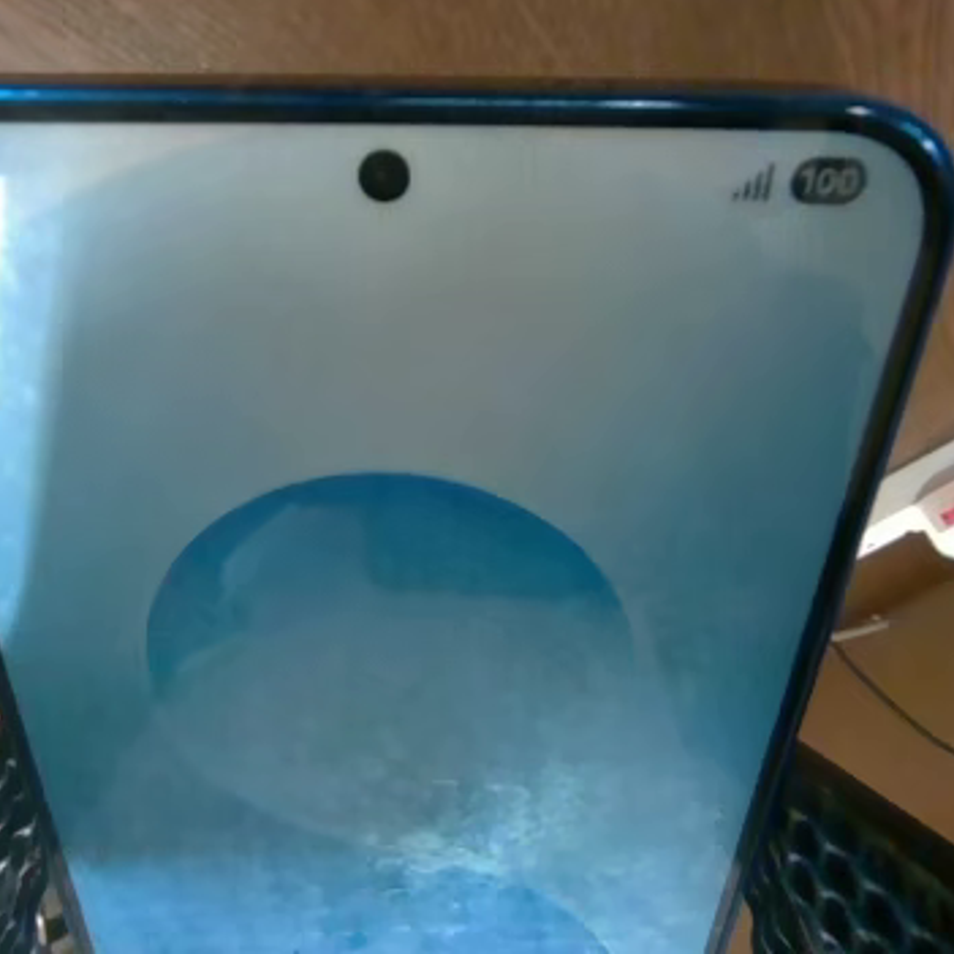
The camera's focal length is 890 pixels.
Query: Euclidean distance, fingertips → the phone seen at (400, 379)? Tell me briefly.
Result: approx 0.049 meters
